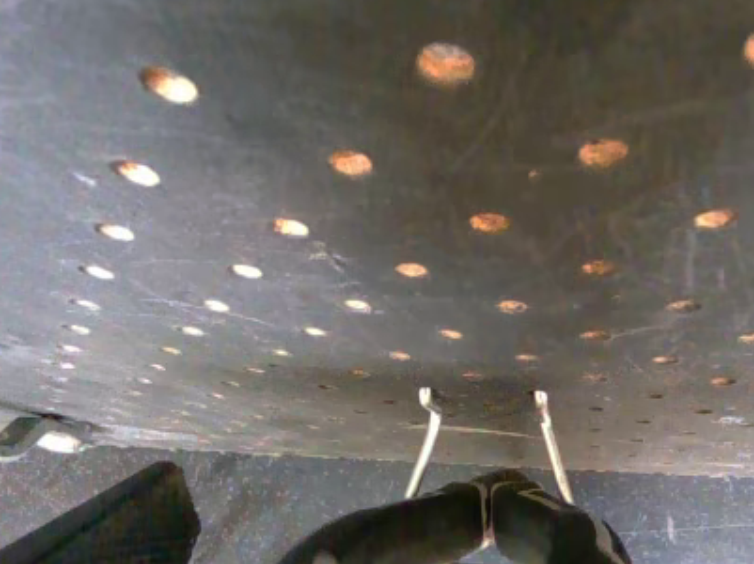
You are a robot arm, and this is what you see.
Q: in the gripper's own frame, how should the end effector translate to align with the pegboard @ (484, 158)? Roughly is fine. Write numbers in words. Right zero inches, then up two inches
